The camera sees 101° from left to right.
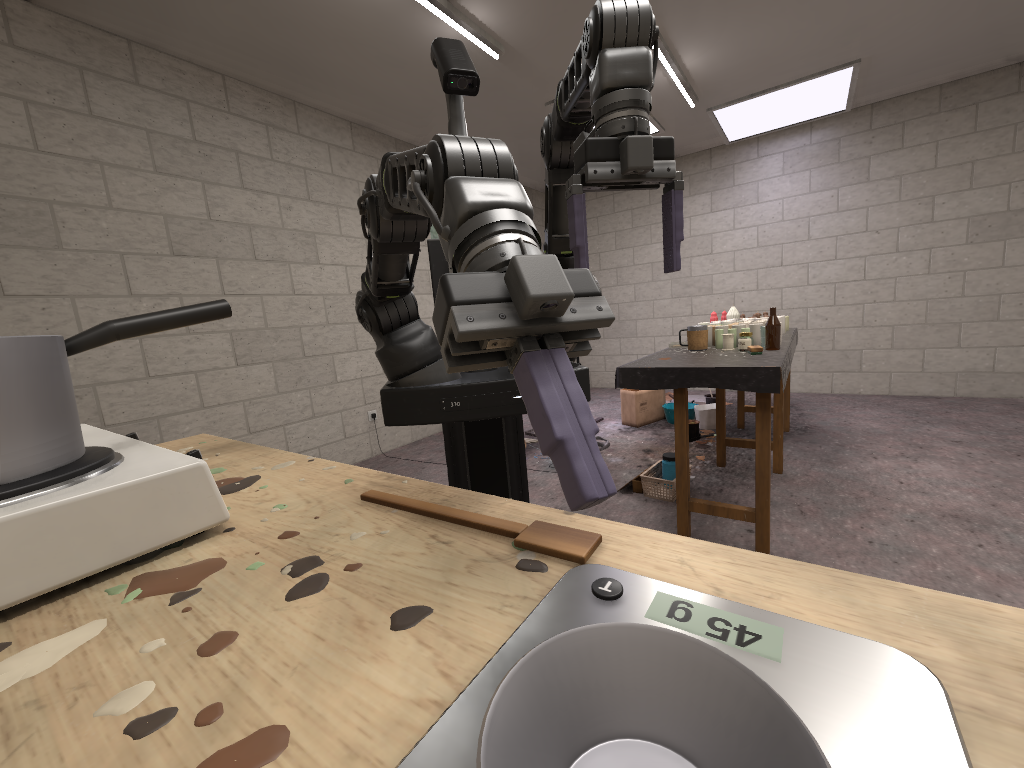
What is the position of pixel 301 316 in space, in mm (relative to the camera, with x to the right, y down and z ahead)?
(-1519, -487, 3057)

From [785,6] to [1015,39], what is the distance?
208.4 cm

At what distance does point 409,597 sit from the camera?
281 millimetres

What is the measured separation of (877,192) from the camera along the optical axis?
154.76 inches

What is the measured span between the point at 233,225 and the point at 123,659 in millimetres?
3113

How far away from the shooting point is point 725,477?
8.379ft

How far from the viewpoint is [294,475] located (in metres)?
0.549

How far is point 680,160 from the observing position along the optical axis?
481.2cm

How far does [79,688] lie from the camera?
0.750 feet

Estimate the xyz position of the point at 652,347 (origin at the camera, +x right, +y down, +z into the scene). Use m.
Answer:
(1.778, -0.462, 5.360)

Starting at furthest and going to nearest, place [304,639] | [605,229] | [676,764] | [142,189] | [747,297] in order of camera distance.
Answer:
[605,229] → [747,297] → [142,189] → [304,639] → [676,764]

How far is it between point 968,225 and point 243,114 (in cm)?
574.0

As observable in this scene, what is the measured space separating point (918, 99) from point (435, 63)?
4926 mm

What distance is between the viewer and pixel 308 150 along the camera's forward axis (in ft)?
10.092

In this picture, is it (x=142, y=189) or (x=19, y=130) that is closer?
(x=19, y=130)

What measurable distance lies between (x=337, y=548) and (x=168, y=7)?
3044 mm

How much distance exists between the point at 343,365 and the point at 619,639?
346.4 cm

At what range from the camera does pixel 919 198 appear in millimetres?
3783

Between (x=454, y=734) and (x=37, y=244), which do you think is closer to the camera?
(x=454, y=734)

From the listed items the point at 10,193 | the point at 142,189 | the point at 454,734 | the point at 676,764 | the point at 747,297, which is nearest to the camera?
the point at 676,764

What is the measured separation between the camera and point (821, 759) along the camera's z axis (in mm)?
113

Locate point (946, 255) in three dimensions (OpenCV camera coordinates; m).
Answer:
(3.846, -1.137, 3.748)

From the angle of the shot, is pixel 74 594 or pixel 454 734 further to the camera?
pixel 74 594
